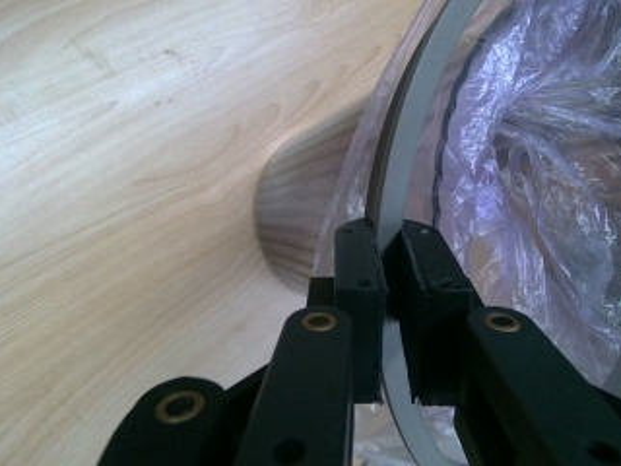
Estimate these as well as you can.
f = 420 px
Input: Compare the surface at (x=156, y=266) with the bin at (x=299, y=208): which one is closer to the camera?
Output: bin at (x=299, y=208)
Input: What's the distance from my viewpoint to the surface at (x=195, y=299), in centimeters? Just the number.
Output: 36.1
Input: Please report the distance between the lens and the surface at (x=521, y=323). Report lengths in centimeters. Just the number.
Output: 6.9
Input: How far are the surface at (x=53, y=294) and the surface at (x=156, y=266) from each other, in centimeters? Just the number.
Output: 7.1
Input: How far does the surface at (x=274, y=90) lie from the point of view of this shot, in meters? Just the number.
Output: 0.385
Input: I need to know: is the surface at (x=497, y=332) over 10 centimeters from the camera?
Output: Nope.
